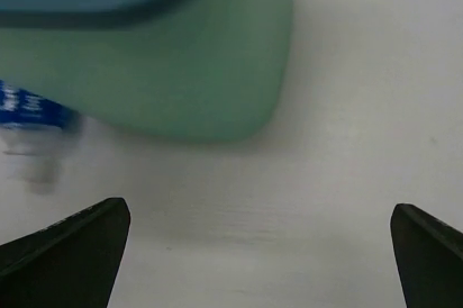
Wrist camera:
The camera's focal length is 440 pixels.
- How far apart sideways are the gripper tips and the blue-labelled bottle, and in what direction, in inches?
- left: 8.2in
